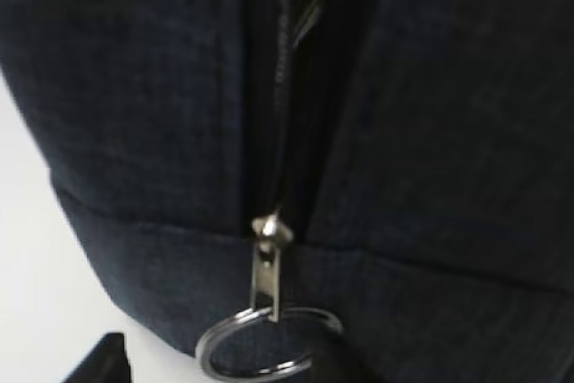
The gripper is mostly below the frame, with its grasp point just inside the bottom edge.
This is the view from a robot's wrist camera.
Looking at this frame, how far are the fingertips from the zipper seen at 295,117? Use centimetres. Answer: 5.8 centimetres.
